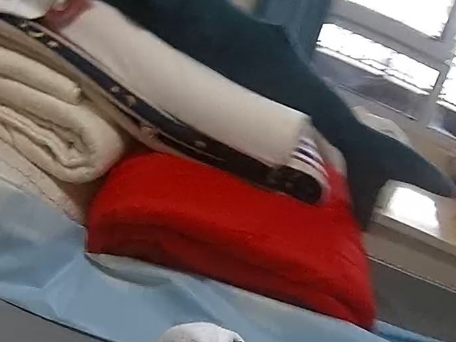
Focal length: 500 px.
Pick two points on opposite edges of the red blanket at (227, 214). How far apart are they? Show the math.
Physical span ≈ 53.0 cm
Edge pixels: (105, 181), (364, 252)
Apparent span = √((364 - 105)² + (252 - 181)²) = 269 px
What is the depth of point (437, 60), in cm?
199.3
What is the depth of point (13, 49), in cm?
86.9
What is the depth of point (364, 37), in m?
2.02
